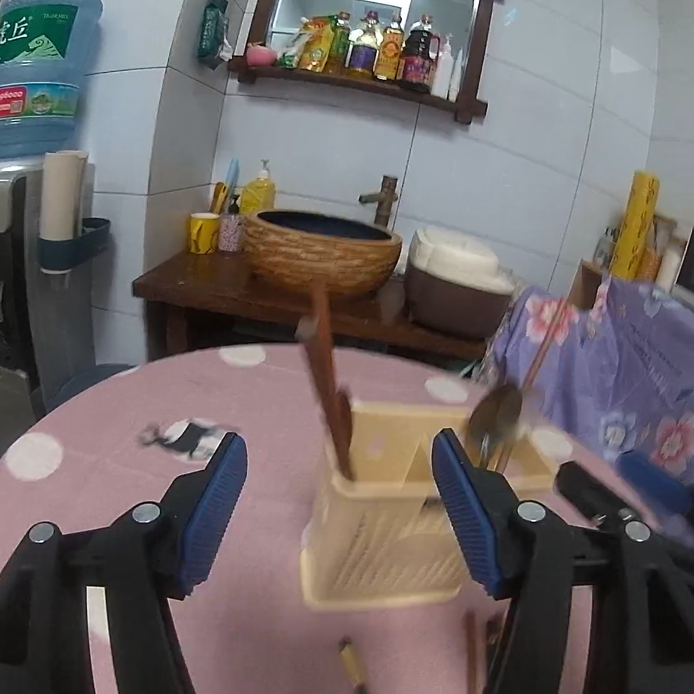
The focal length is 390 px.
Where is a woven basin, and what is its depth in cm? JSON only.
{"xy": [291, 247], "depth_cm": 75.6}
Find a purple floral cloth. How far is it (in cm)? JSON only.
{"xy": [636, 372], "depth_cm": 80.1}
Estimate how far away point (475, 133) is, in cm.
101.1
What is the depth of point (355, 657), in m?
0.204
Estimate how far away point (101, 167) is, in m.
0.700
